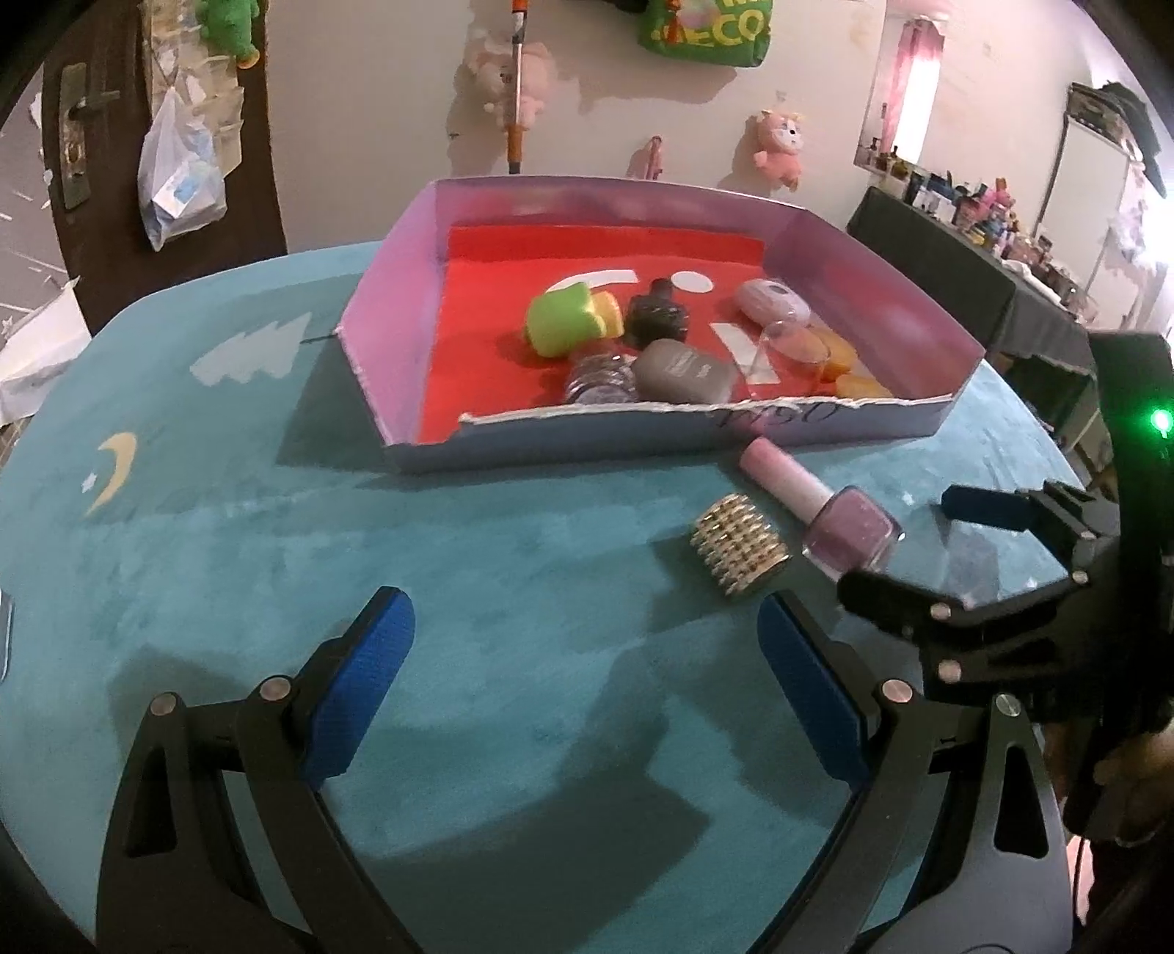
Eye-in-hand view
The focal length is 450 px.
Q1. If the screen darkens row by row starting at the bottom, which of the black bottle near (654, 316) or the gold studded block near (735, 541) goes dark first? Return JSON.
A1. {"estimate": "the gold studded block"}

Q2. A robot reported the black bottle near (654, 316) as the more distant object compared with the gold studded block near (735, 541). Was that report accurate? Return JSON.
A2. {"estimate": "yes"}

